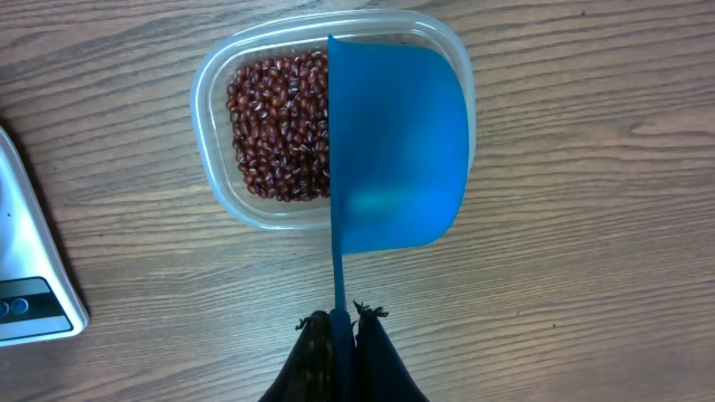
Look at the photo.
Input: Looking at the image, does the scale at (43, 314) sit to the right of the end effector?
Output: No.
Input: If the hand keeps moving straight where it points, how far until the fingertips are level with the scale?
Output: 5.8 inches.
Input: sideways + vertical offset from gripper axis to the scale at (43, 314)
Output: Left 9.7 inches / down 5.1 inches.
